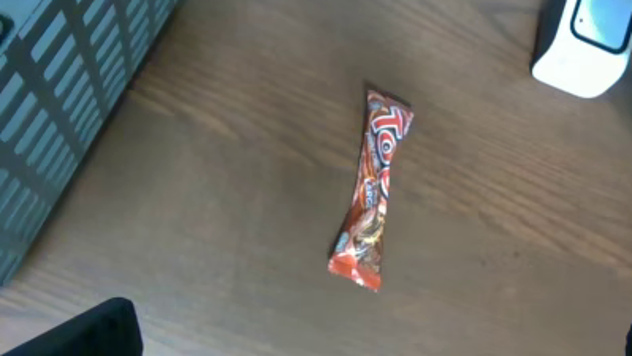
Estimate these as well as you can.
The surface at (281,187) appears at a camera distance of 47.8 cm.
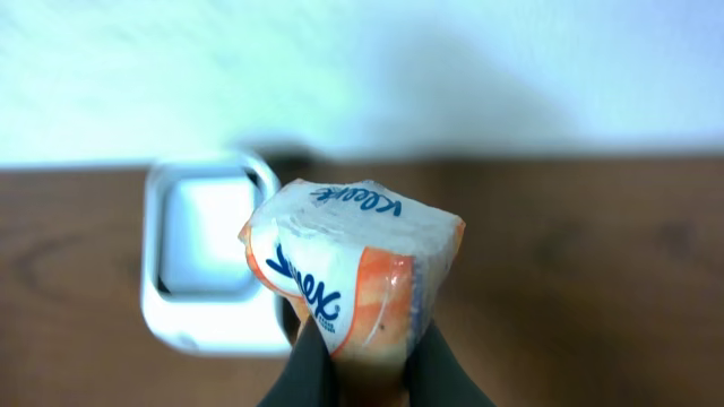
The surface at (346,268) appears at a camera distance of 6.8 cm.
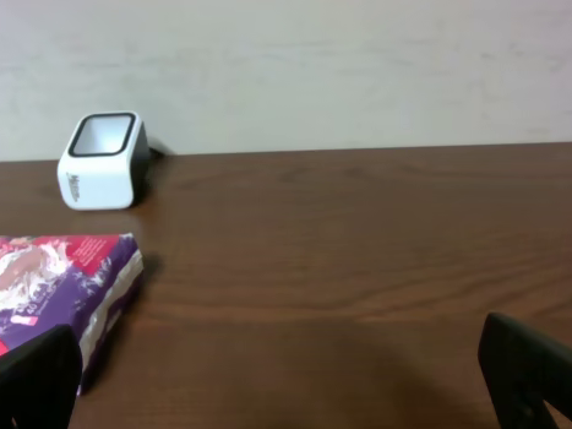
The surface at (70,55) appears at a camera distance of 51.7 cm.
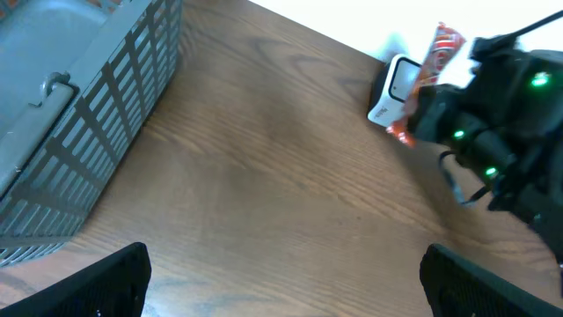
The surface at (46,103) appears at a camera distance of 19.6 cm.
